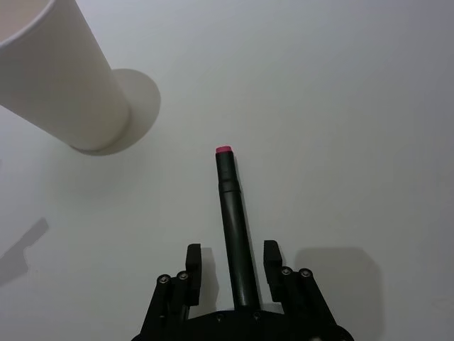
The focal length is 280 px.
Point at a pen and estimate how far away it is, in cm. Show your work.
Location: (234, 221)
Opposite edges: (223, 230), (248, 227)
Apparent size = √((248 − 223)² + (230 − 227)²) = 25 px
Physical size ≈ 1.8 cm
Distance = focal length × physical size / apparent size = 280 × 1.8 / 25 = 20.2 cm
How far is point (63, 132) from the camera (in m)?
0.20
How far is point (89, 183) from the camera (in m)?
0.23
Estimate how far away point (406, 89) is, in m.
0.24
